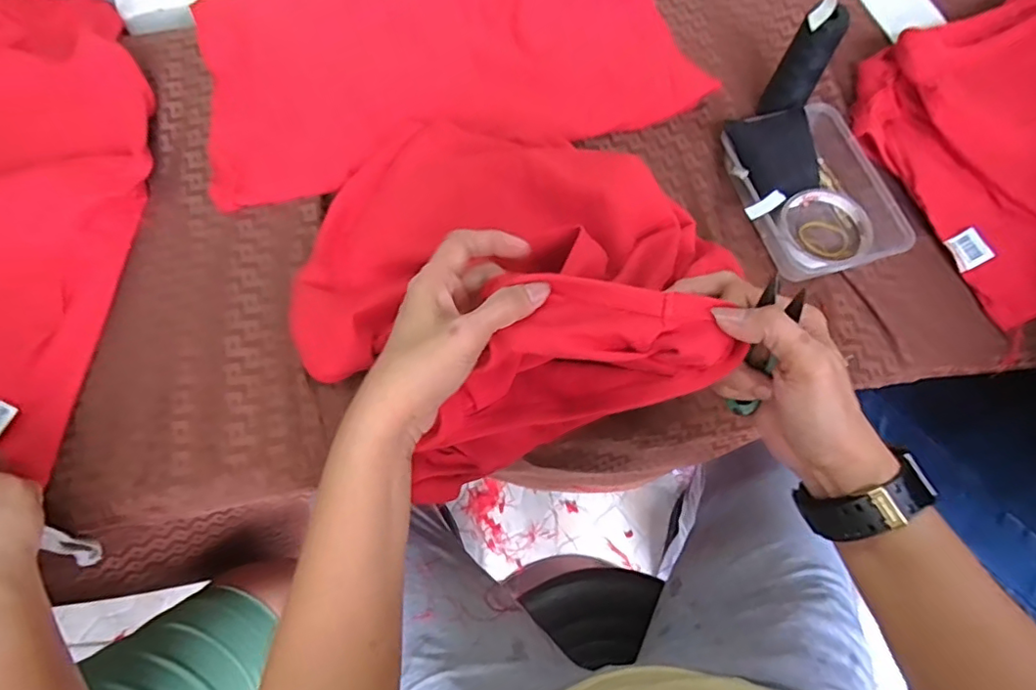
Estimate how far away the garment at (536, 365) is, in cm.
42.4
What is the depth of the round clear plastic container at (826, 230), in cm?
53.1
